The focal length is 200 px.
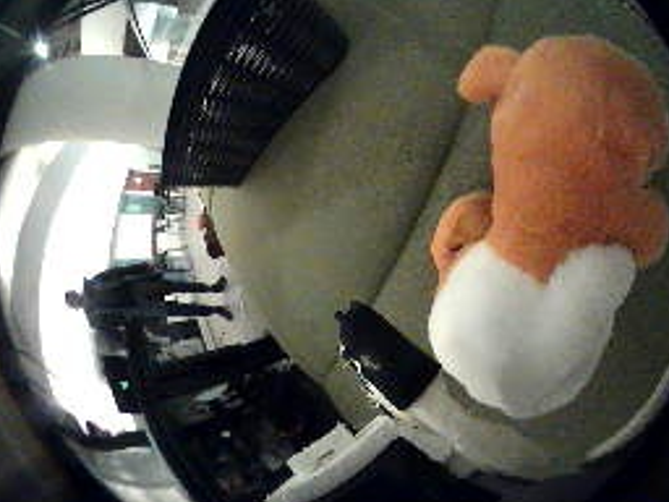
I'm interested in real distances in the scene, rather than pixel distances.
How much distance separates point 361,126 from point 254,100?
128 mm

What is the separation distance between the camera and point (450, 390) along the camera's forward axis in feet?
0.438

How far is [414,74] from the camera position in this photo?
11.6 cm

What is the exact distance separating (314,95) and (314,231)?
0.166m

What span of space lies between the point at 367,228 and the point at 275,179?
0.164 m

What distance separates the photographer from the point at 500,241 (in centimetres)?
6.2

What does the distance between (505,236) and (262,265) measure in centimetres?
32.4

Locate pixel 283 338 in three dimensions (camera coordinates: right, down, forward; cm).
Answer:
(-8.6, 14.8, 31.7)

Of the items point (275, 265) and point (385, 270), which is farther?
point (275, 265)

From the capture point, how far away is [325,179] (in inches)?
7.82

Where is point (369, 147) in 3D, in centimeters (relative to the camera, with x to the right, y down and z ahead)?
(3.1, -9.2, 15.8)

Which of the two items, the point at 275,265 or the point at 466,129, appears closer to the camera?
the point at 466,129

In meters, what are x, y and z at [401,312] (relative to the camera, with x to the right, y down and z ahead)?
(0.057, 0.054, 0.163)

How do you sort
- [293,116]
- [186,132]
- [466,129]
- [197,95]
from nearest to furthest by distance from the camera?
[466,129], [197,95], [186,132], [293,116]

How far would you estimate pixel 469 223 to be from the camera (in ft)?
0.278

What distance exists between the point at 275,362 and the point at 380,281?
0.349 meters

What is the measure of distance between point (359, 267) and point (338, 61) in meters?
0.225

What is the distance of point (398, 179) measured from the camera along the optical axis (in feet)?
0.479

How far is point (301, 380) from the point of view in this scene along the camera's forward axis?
0.478 metres

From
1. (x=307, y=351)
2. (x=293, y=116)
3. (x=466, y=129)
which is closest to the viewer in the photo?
(x=466, y=129)

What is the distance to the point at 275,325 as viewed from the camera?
327 millimetres

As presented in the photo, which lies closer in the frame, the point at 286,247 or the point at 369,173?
the point at 369,173

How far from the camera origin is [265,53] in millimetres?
119
